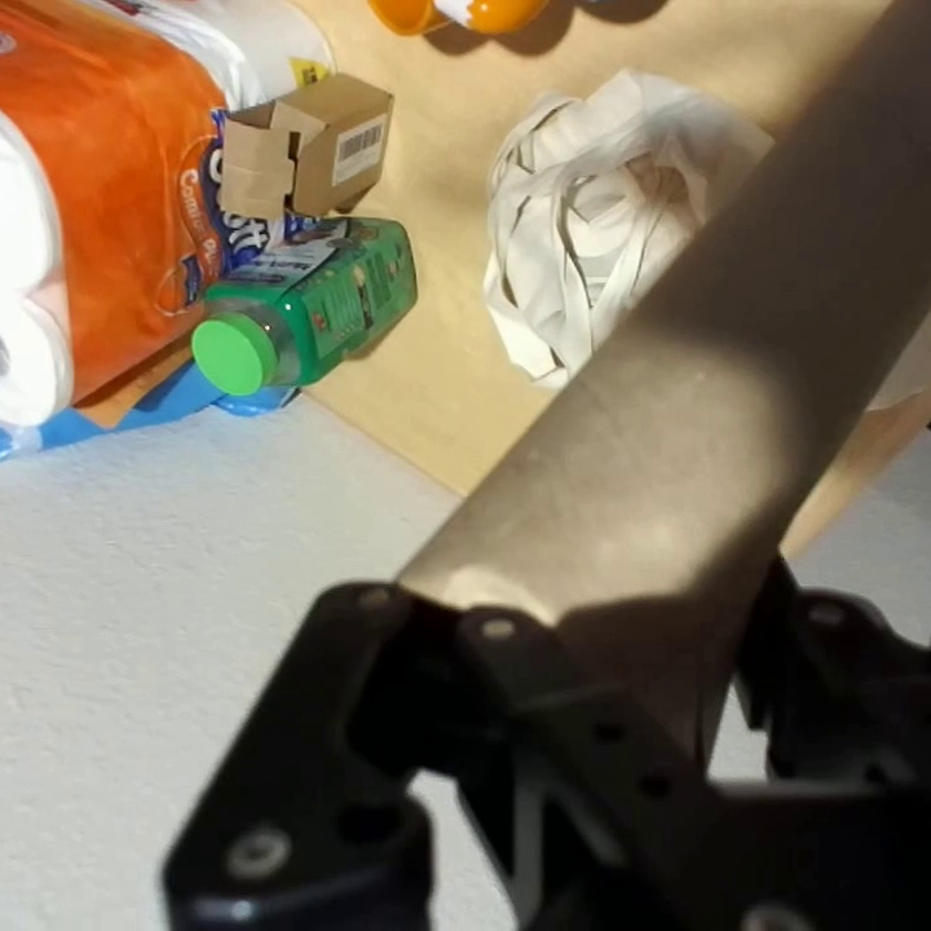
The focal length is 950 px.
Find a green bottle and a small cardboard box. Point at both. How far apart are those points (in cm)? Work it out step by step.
Green bottle: pixel (336, 304), depth ≈ 69.9 cm
Small cardboard box: pixel (340, 144), depth ≈ 68.6 cm
Offset in the image plane ≈ 11.4 cm
Depth offset = 69.9 − 68.6 = 1.3 cm
Straight-line distance = √(offset in the image plane² + depth offset²) = √(11.4² + 1.3²) = 11.5 cm
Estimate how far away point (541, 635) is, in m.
0.119
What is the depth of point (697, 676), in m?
0.105
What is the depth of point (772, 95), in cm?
60.9
